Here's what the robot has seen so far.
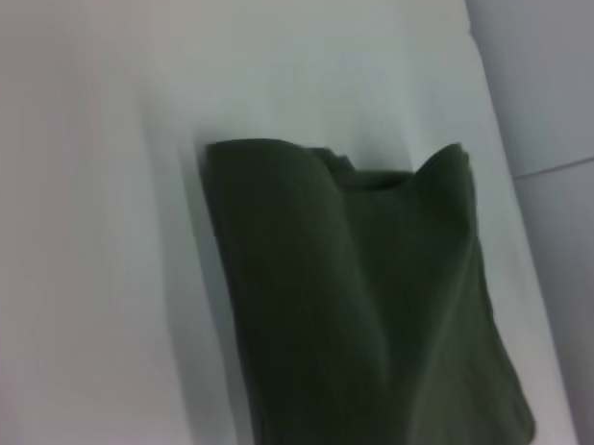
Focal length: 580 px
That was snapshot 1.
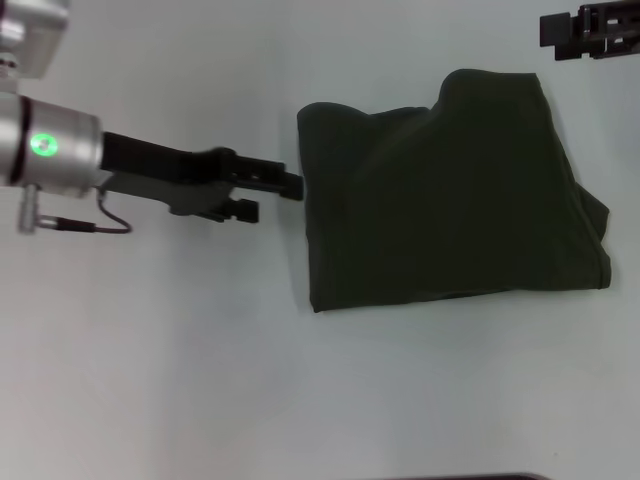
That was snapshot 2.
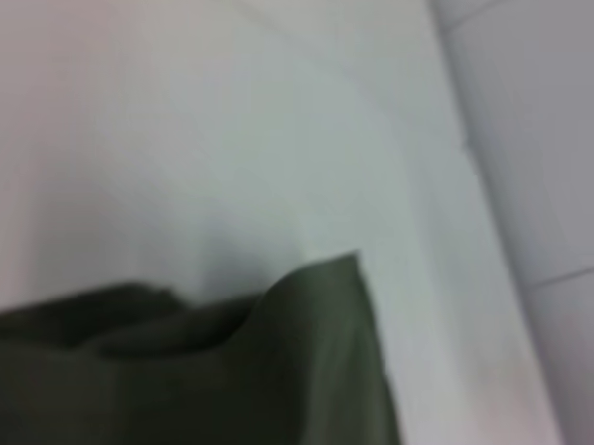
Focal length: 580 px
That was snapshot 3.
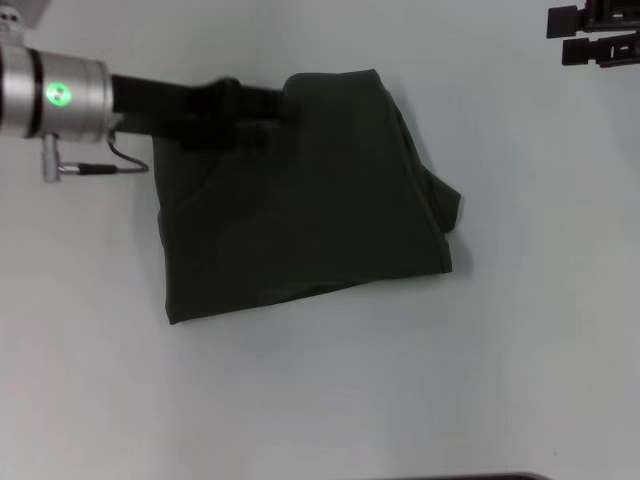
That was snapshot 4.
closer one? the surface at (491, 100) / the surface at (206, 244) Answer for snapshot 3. surface at (206, 244)
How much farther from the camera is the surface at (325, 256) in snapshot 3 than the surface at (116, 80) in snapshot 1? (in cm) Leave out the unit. 16.3
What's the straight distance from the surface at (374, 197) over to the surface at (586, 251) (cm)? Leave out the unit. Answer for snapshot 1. 47.0
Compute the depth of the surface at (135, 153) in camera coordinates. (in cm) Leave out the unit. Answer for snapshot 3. 28.0
